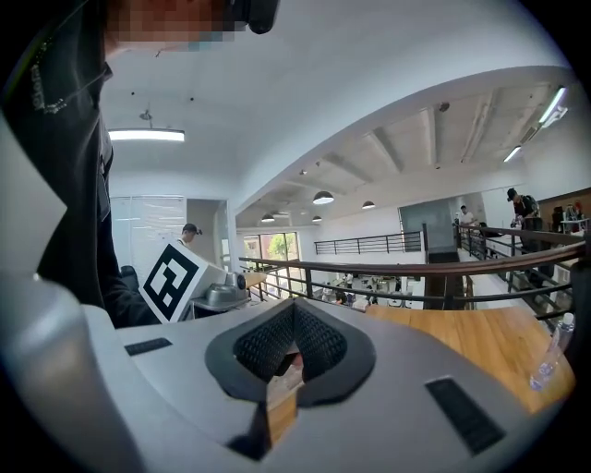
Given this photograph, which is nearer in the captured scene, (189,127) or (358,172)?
(189,127)

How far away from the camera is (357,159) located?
4.04m

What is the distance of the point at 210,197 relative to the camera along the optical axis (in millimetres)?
2666

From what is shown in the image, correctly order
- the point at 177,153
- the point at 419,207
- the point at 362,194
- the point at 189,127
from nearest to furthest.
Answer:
the point at 189,127
the point at 177,153
the point at 419,207
the point at 362,194

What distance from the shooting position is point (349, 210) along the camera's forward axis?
6.75m

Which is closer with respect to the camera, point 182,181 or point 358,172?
point 182,181

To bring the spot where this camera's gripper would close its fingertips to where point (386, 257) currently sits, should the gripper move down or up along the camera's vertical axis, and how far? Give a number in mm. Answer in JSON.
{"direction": "down", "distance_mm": 1045}

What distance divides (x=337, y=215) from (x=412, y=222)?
361.9 cm

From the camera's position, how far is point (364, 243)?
21.000ft

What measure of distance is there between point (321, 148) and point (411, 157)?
15.640 feet

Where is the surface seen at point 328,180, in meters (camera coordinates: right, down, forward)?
(1.294, -2.098, 5.375)

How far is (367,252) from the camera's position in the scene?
6.26 m

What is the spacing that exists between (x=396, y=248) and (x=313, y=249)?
15.056ft

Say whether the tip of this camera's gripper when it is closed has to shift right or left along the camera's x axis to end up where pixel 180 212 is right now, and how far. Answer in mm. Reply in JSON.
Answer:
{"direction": "left", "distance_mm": 2257}

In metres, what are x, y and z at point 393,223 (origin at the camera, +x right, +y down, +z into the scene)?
(4.230, -0.412, 5.346)

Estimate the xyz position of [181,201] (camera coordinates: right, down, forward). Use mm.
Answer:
(-2283, -613, 2299)

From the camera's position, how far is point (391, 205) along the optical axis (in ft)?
17.52

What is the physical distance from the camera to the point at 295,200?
6.75 metres

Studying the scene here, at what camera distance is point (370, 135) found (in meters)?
2.88

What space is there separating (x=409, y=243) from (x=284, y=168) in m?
5.94

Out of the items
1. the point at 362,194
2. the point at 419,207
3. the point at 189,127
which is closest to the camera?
the point at 189,127

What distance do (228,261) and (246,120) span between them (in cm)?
294.8

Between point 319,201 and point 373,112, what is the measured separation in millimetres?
2572

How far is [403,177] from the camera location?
4720 millimetres

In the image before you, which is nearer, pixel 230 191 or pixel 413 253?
pixel 230 191

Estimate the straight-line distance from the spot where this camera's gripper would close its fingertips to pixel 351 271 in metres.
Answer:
1.11

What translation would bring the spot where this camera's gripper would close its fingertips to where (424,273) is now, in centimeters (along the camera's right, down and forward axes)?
(81.0, 20.6, 57.0)
